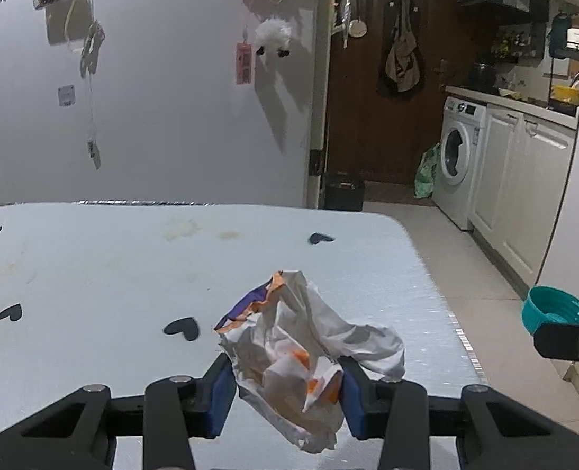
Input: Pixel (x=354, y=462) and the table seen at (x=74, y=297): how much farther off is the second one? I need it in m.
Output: 0.13
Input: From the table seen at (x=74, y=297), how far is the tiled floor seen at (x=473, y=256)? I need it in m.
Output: 2.19
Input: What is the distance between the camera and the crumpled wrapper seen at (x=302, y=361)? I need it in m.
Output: 0.12
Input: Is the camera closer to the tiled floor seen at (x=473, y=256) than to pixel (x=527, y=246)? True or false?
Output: false
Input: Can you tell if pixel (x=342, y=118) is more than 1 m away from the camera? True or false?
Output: true
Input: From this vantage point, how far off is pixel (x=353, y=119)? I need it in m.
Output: 2.93
